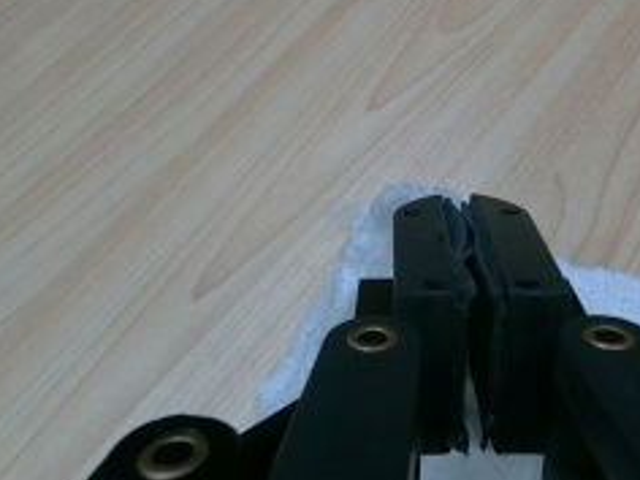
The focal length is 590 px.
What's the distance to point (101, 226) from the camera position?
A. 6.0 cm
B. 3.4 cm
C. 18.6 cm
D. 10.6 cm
C. 18.6 cm
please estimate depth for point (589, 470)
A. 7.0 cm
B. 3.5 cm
A. 7.0 cm
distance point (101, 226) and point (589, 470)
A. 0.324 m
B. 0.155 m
B. 0.155 m
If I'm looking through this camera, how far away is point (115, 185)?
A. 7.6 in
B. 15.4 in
A. 7.6 in
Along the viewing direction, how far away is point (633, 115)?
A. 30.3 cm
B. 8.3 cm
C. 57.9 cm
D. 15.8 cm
D. 15.8 cm
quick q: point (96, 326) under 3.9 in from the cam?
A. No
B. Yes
A. No
